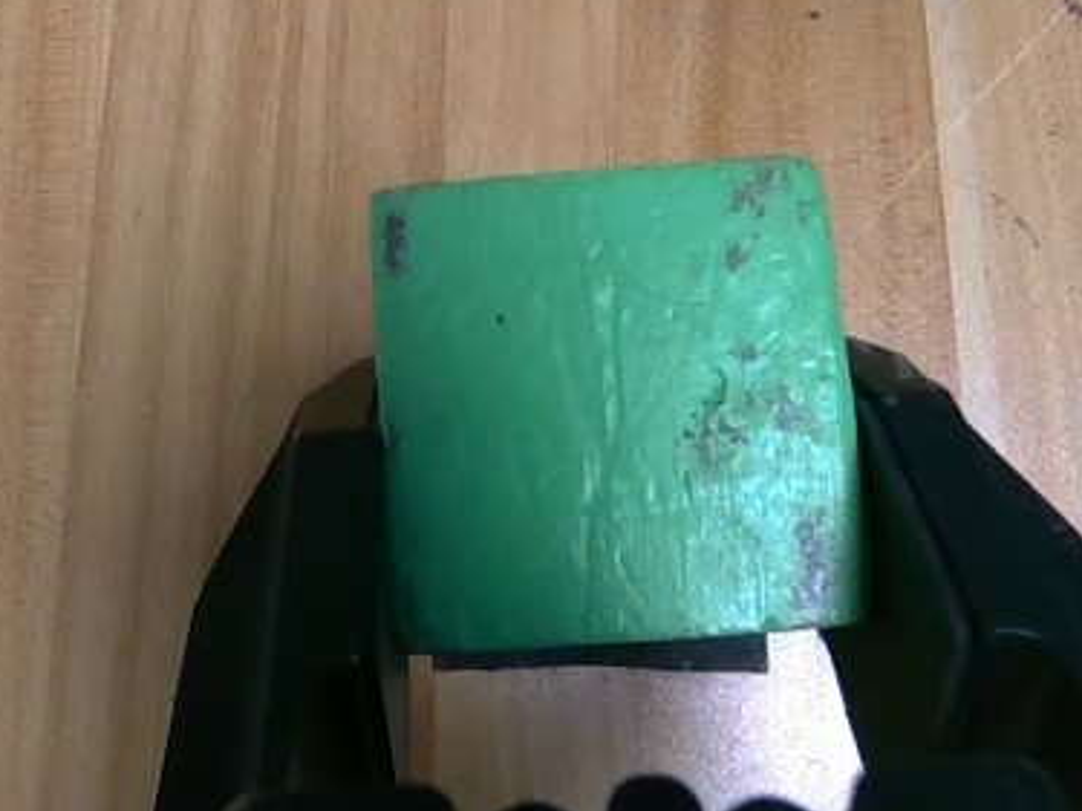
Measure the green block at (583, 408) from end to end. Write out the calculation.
Physical size ≈ 4.0 cm
Opposite edges: (383, 423), (849, 390)
Size in pixels = √((849 - 383)² + (423 - 390)²) = 467 px
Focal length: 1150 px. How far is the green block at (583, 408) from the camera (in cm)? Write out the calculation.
Distance from the camera = focal length × physical size / size in pixels = 1150 × 4.0 / 467 = 9.9 cm
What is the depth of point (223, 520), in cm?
17.5
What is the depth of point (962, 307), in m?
0.178
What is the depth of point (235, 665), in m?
0.085
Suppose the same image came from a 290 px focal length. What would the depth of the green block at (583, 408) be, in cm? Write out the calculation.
Distance from the camera = focal length × physical size / size in pixels = 290 × 4.0 / 467 = 2.5 cm
